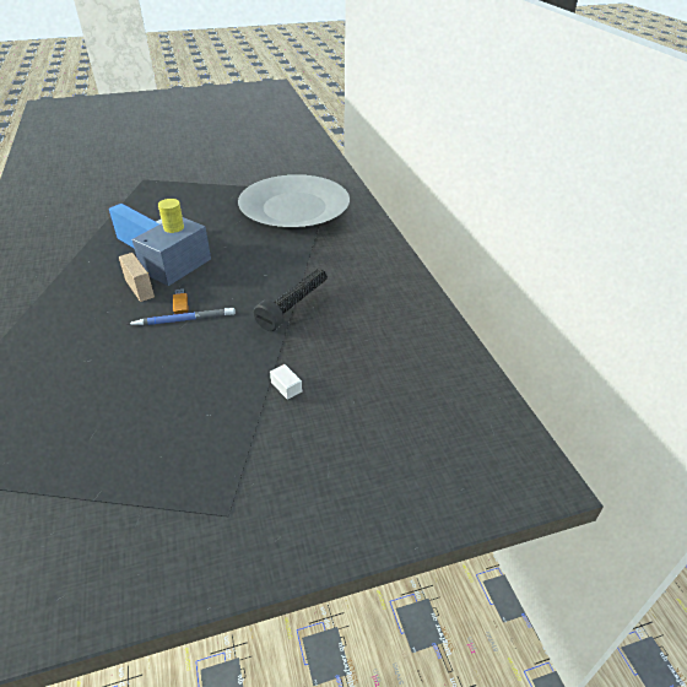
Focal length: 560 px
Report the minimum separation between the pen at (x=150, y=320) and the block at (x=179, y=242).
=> 7.5 cm
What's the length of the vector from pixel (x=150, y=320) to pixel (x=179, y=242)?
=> 12.3 cm
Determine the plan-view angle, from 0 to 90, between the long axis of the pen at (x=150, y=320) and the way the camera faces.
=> 78 deg
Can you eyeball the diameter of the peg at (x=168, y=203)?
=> 2.8 cm
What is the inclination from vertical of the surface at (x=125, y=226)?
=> 1 deg
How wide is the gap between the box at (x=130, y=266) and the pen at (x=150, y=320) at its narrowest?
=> 4.5 cm
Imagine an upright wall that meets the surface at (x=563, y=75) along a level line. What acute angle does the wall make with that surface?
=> 0 deg
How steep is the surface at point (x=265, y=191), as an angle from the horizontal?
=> 21 deg
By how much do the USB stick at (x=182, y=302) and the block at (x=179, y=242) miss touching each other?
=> 2.2 cm
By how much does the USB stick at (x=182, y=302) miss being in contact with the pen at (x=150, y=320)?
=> 0.7 cm
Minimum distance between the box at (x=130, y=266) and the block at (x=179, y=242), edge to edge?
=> 0.8 cm
